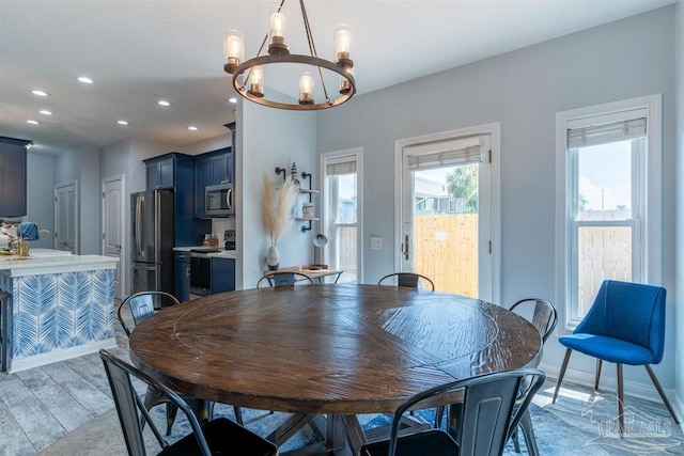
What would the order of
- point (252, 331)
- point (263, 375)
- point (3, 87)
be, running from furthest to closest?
point (3, 87) > point (252, 331) > point (263, 375)

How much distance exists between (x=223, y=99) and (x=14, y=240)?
109 inches

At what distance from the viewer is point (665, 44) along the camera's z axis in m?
2.46

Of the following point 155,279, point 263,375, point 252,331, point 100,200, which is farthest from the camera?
point 100,200

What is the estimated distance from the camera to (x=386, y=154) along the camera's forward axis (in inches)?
152

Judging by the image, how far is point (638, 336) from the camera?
229 cm

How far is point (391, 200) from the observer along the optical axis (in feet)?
12.5

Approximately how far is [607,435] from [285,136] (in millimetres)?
3711

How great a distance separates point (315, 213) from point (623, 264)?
3.03 metres

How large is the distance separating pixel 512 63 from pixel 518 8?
0.66 m

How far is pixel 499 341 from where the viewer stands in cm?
139

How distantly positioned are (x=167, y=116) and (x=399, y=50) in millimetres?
3308

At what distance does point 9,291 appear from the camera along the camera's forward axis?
312 centimetres

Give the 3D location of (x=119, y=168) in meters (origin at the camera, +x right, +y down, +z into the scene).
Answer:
(-3.79, -1.02, 6.06)

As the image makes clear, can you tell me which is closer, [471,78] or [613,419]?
[613,419]

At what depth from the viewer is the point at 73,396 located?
2.56 meters

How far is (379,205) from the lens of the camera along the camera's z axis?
3.91 metres

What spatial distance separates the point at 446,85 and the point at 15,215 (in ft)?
21.5

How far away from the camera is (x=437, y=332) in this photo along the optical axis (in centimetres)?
151

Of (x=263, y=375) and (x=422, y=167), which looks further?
(x=422, y=167)

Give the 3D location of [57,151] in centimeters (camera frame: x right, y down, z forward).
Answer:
(-550, -149, 687)

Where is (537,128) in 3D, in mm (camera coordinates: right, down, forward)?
(1623, -827, 2961)
